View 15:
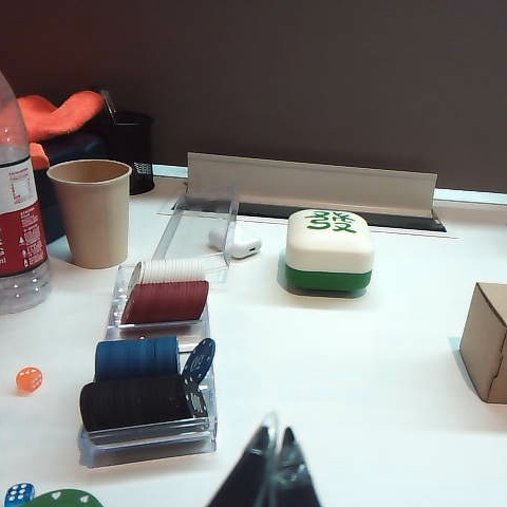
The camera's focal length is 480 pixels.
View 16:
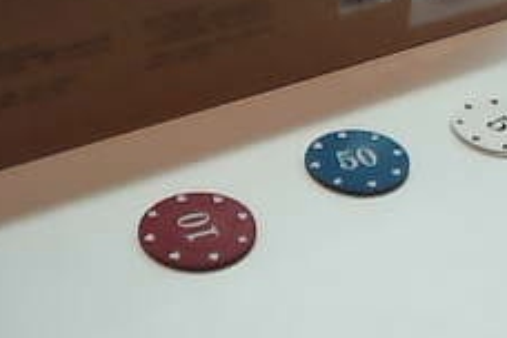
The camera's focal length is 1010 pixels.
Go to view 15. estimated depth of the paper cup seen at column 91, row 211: 45 cm
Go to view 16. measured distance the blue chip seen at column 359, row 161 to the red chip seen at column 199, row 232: 7 cm
